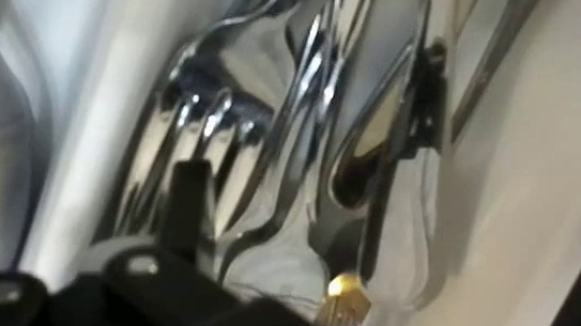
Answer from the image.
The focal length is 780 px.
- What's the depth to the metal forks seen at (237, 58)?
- Approximately 16.8 centimeters
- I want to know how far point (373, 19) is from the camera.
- Approximately 17.3 centimeters
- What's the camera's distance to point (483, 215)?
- Approximately 17.3 centimeters
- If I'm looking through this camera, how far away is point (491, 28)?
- Approximately 17.8 centimeters
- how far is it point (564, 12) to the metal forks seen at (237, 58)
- Approximately 7.3 centimeters
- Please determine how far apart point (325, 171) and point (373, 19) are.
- Approximately 3.8 centimeters
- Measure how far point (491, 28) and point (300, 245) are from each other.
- Approximately 6.7 centimeters
